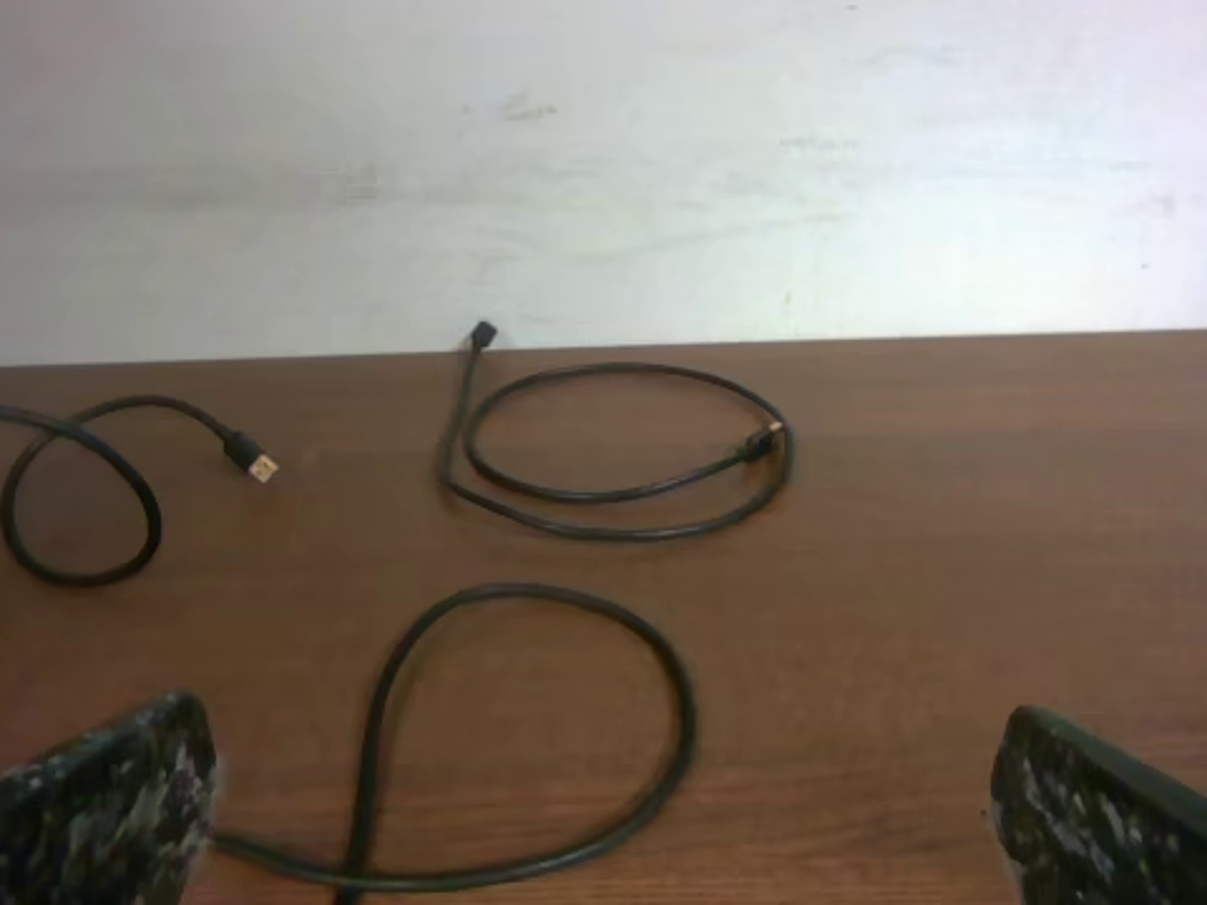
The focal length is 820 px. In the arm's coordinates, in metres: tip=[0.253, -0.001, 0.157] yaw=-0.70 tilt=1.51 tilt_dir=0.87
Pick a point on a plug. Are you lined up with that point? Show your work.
Plug: pixel (242, 448)
Going straight down, the gripper lands: below the image
Gap right in the image ≈ -0.221 m
Gap up in the image ≈ 0.340 m
Image right, in the arm's axes = (cos(yaw), sin(yaw)) = (cos(-0.70), sin(-0.70)) = (0.765, -0.644)
Image up, in the arm's axes = (-sin(yaw), cos(yaw)) = (0.644, 0.765)
Move = gap right · image right + gap up · image up = -0.221 · (0.765, -0.644) + 0.340 · (0.644, 0.765) = (0.050, 0.402) m
New position = tip + move = (0.253, -0.001) + (0.050, 0.402) = (0.303, 0.401) m
Length of the move = √(0.050² + 0.402²) = 0.405 m
Lined up (within 0.02 m)? 0.405 ≥ 0.02, so no
